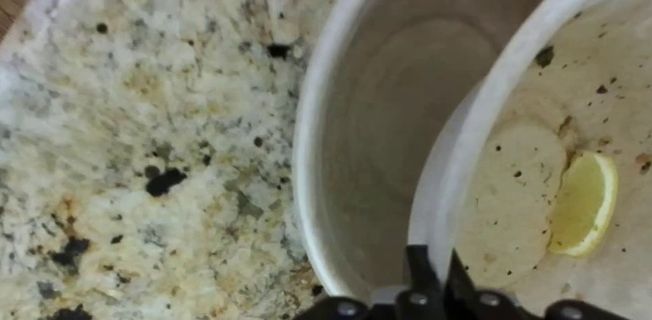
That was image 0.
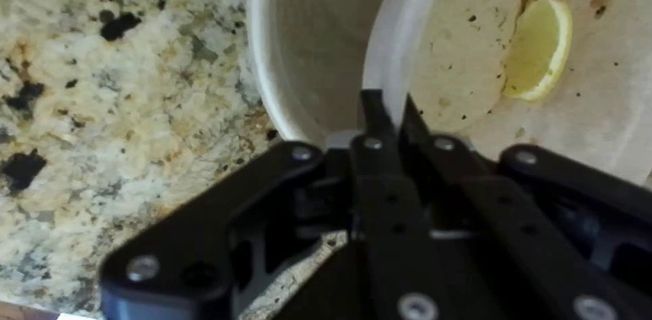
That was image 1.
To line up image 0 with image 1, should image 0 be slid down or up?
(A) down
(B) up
B

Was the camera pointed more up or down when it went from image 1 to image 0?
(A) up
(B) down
A

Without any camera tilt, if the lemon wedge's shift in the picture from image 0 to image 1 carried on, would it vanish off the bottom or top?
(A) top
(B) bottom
A

